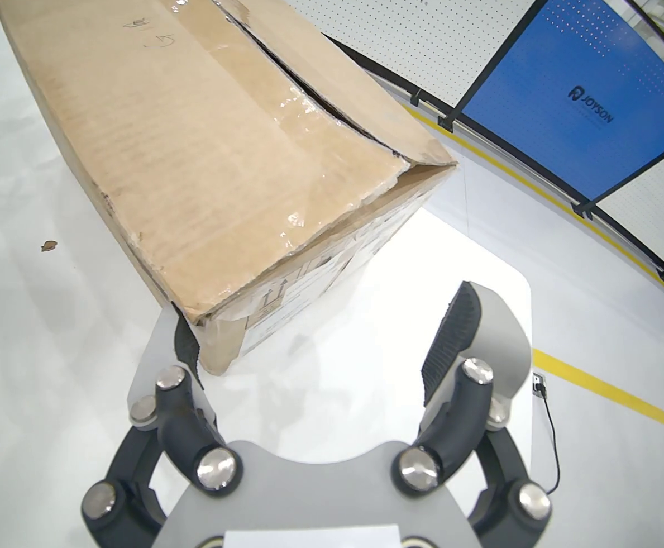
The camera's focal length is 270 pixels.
Which is the more faraway one, the point at 557,308 or the point at 600,267? Use a full sentence.

Of the point at 557,308 and the point at 600,267, the one farther from the camera is the point at 600,267.

Tell me the distance from the viewpoint to the point at 566,202. Use a full sentence.

Looking through the camera, the point at 566,202 is about 225.2 centimeters away.

What's the camera's distance to the point at 405,310? Use a full sentence.

The range from the camera to the point at 405,310 is 35.3 centimeters.

Which one is more in the foreground, the point at 361,317 or the point at 124,354? Use a full sentence.

Out of the point at 361,317 and the point at 124,354, closest to the camera is the point at 124,354.

The point at 49,305 closer than 11 centimeters to the lens? Reply YES or NO.

NO

I want to know how far the point at 600,267 is from the point at 557,308. Use a full sentence.

The actual distance between the point at 600,267 and the point at 557,308 is close to 89.0 centimeters.

